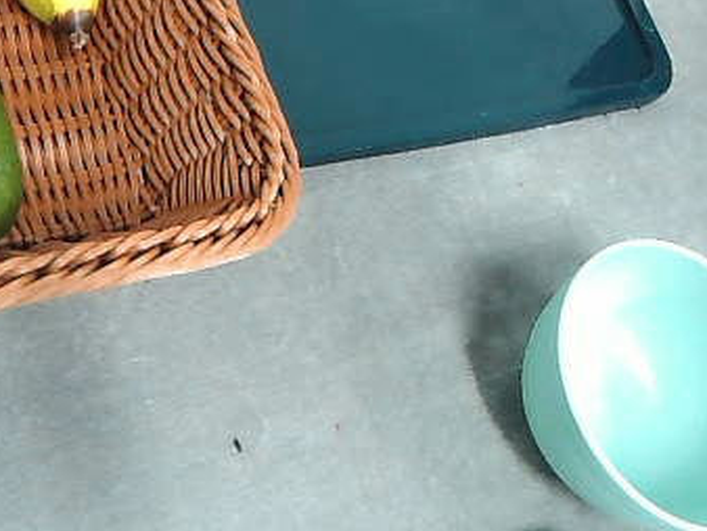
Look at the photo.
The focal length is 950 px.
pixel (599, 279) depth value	41.5 cm.
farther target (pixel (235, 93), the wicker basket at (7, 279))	Pixel (235, 93).
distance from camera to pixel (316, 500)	35.2 cm.
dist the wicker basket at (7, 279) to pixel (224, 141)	10.1 cm.
